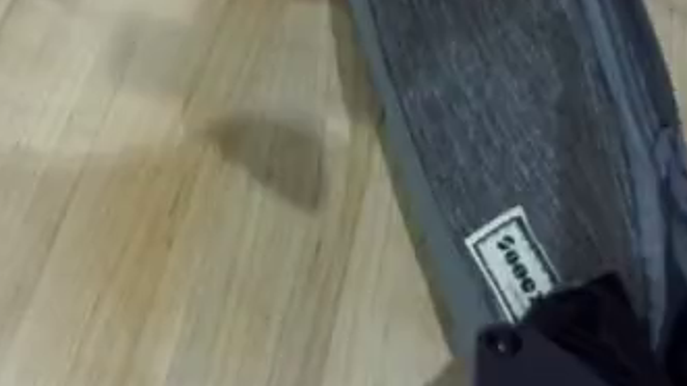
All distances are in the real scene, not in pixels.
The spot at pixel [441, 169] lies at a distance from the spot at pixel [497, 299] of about 1.8 inches.
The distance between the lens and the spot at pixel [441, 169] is 9.3 inches.
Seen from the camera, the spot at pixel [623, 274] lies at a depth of 6.8 inches.
